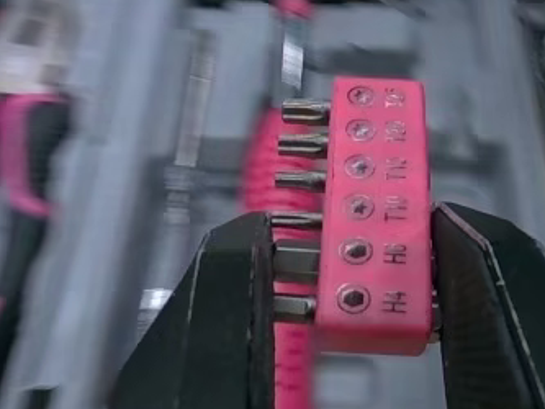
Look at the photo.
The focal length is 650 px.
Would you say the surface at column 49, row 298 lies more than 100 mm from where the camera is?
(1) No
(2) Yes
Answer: 2
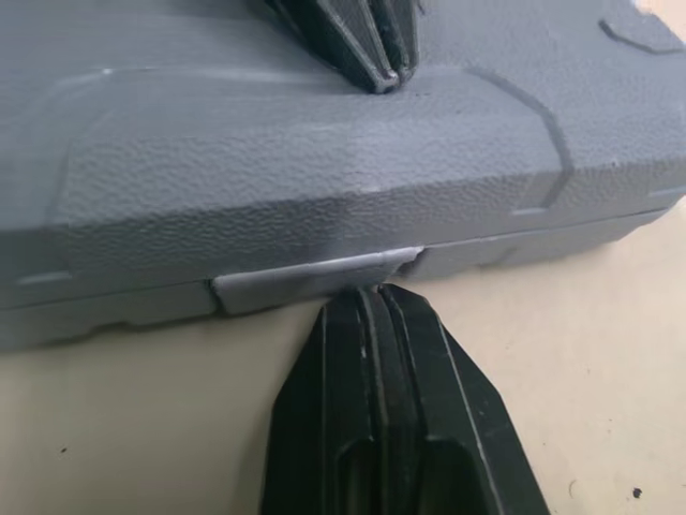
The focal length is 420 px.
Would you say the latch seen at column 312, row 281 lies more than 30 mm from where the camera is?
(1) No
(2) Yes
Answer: 2
